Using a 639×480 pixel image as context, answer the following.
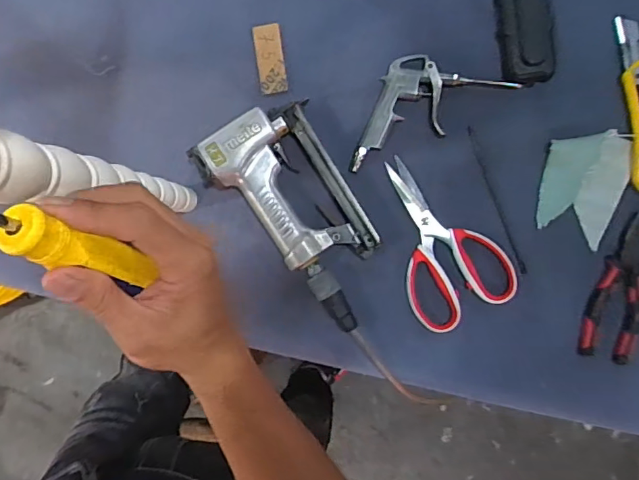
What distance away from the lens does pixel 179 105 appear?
58.0 cm

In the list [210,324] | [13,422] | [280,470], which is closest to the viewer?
[210,324]

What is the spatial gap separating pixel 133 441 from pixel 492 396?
0.418 meters

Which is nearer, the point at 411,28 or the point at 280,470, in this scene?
the point at 280,470

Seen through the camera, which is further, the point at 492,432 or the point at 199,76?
the point at 492,432

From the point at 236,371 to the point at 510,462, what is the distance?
111.4 centimetres

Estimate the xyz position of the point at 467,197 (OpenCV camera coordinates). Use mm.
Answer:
(160, -46, 550)

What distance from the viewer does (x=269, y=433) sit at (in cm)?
34.1

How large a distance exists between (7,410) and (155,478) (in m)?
1.164

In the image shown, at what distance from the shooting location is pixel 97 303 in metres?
0.263

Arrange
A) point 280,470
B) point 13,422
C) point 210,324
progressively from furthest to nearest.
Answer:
point 13,422 > point 280,470 > point 210,324

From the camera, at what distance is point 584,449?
109.2 cm

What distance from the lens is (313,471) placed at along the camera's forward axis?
355 mm

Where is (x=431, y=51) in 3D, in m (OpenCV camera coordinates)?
(0.120, -0.201, 0.541)

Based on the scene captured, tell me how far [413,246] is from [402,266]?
0.98 inches

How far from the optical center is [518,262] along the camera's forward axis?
0.537m

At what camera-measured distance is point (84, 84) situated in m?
0.587

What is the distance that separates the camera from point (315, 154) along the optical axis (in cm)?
54.4

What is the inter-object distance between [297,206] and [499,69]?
0.850 ft

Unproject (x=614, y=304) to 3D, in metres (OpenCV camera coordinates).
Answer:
(0.286, 0.063, 0.491)

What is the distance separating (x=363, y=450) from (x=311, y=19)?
1108 mm

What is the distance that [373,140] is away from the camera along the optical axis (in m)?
0.550

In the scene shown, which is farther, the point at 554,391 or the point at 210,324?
the point at 554,391
